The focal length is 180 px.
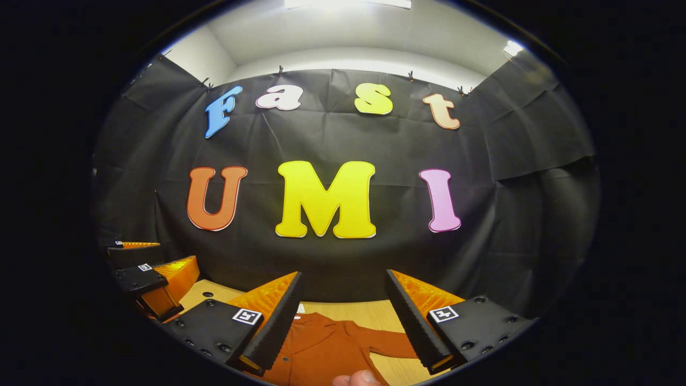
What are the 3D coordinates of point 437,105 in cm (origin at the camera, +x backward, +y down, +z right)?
(-73.6, -58.8, 52.8)

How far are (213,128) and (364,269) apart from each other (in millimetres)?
1022

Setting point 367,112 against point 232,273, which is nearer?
point 232,273

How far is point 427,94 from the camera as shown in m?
0.752

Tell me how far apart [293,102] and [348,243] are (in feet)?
2.502

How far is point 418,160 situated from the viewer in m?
0.674

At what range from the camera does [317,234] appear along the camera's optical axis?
1.935ft

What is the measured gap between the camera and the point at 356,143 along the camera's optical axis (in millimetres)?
669

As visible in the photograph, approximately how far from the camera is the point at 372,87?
2.423 ft

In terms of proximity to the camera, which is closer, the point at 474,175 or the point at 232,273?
the point at 232,273

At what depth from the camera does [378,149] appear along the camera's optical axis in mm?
671

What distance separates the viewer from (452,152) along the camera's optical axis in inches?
27.00

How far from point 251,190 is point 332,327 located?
0.637m

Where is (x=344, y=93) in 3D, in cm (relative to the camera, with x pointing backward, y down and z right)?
(-72.3, -59.6, 0.2)

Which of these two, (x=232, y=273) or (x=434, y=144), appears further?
(x=434, y=144)

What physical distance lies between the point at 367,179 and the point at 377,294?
0.544m

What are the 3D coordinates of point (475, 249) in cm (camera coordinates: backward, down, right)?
(-62.2, 28.9, 64.6)

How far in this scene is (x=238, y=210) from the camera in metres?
0.578

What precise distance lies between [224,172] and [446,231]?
97.8cm

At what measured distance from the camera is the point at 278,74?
0.697 m

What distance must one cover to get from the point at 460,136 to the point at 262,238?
107.1 centimetres
